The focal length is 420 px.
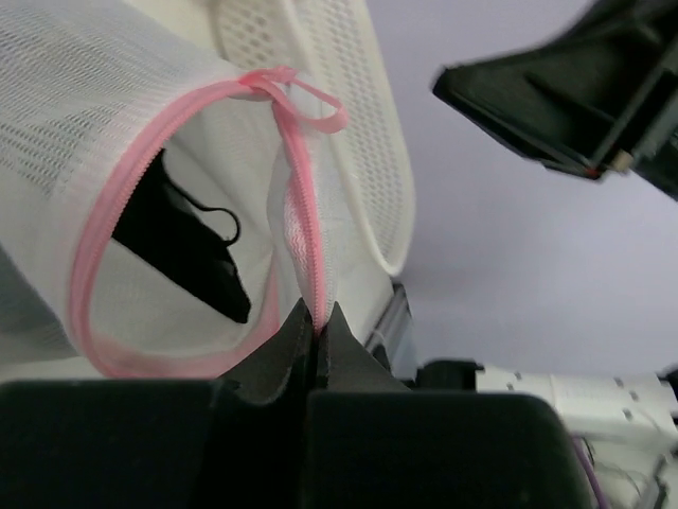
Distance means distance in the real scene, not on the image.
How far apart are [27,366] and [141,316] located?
0.218ft

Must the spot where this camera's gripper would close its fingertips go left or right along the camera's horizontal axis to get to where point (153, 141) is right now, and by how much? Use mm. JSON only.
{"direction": "left", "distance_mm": 44}

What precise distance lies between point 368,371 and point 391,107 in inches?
21.18

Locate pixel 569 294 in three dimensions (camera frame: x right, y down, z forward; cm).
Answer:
(38.6, 6.2, 68.5)

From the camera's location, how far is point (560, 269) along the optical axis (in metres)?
0.68

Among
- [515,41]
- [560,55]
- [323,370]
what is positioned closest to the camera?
[323,370]

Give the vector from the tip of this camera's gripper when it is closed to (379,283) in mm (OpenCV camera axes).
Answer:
(76, 26, 537)

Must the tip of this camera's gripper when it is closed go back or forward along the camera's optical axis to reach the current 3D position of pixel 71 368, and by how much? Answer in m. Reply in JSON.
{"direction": "forward", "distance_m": 0.069}

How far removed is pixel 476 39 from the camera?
1.992 ft

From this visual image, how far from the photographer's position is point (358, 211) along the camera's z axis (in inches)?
15.84

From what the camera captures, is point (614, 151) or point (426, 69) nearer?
point (614, 151)

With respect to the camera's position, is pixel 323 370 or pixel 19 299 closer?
pixel 323 370

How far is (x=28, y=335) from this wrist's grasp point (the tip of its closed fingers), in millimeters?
153

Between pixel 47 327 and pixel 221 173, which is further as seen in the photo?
pixel 221 173

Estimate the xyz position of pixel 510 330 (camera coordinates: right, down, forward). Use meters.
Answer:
(0.313, 0.132, 0.748)

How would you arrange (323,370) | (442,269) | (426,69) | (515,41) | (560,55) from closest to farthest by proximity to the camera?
(323,370) < (560,55) < (515,41) < (426,69) < (442,269)

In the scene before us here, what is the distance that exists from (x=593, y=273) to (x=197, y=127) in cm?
63.2

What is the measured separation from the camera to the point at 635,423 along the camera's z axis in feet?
1.34

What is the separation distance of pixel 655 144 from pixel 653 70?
3.5cm

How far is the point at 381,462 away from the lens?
30mm

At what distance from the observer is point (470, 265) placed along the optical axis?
73.2 cm

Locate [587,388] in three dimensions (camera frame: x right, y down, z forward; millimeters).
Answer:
(267, 140, 438)

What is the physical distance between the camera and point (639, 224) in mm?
611

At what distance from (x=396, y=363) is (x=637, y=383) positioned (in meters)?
0.35

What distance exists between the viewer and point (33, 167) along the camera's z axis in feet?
0.37

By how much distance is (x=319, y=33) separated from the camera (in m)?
0.51

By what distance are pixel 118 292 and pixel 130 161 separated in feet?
0.53
